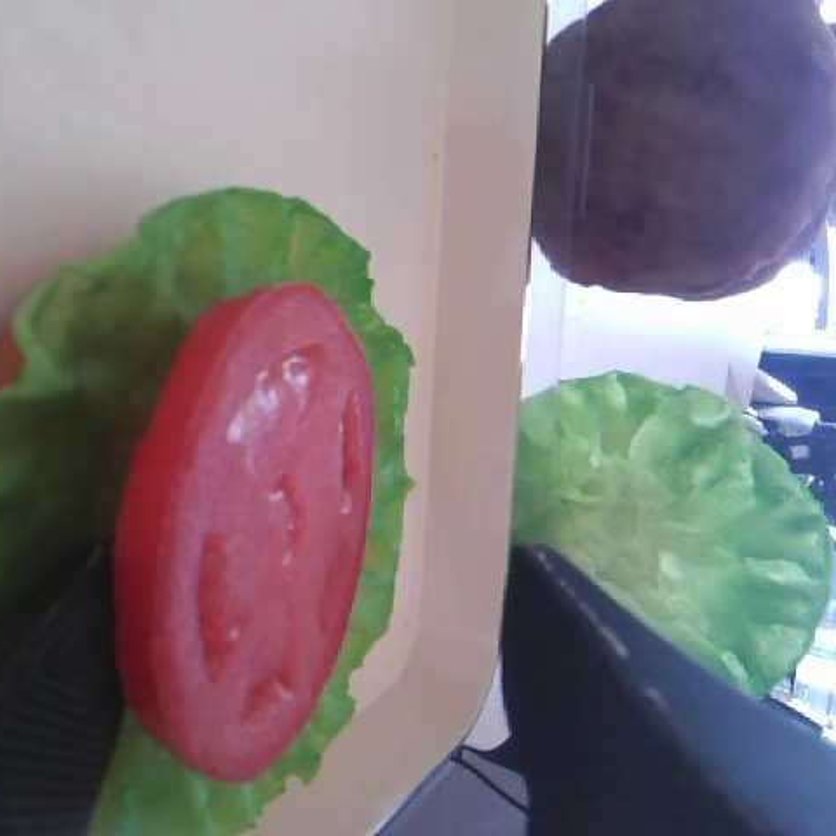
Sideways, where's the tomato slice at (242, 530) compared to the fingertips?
Best guess: 1.0 centimeters to the left.
